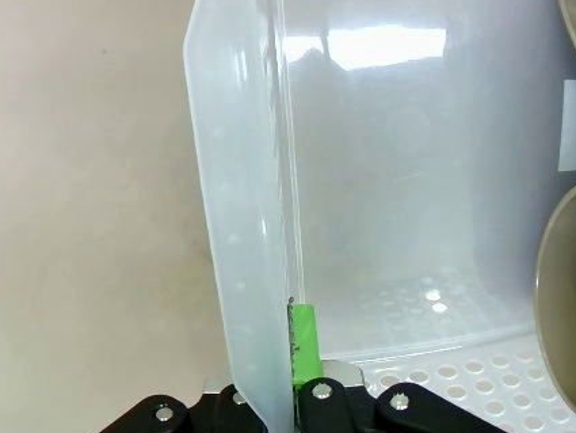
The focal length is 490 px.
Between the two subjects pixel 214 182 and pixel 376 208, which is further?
pixel 376 208

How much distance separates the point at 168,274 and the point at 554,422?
16.5cm

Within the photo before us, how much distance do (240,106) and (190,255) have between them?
0.383 ft

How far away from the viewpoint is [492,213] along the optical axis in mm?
178

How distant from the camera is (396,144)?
166 millimetres

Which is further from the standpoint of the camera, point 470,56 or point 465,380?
point 465,380

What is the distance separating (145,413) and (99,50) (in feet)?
0.406

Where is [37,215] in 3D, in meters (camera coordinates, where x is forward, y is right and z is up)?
(0.183, -0.102, -0.001)

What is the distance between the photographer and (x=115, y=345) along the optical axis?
20.7 cm

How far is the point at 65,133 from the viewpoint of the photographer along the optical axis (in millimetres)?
171

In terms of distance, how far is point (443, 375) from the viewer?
0.626 feet

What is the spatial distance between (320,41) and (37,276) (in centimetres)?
15.2

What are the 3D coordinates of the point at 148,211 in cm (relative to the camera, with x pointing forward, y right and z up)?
(18.3, -5.3, 0.2)

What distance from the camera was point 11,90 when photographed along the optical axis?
16.3 cm

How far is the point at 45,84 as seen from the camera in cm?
16.3

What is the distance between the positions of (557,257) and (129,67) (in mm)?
174

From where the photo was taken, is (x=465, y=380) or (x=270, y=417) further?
(x=465, y=380)

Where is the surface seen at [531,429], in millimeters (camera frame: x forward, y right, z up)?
(161, 94, -83)

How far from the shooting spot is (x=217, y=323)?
0.202 meters

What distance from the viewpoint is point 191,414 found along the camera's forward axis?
4.08 inches

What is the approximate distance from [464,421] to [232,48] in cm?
8.5

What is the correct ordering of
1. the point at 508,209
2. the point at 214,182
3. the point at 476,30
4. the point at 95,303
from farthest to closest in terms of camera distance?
the point at 95,303, the point at 508,209, the point at 476,30, the point at 214,182

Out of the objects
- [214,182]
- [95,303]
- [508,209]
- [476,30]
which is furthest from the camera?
[95,303]
